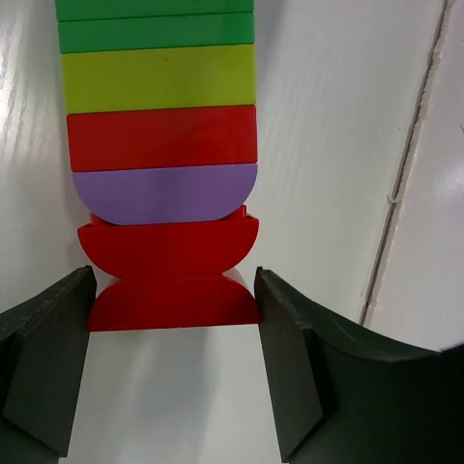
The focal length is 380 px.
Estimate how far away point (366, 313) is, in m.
0.24
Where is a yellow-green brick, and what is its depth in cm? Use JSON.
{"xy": [191, 76], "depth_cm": 12.4}
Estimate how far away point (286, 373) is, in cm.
10.1
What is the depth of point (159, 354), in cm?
18.8
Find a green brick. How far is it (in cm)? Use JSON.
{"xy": [202, 29], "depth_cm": 12.1}
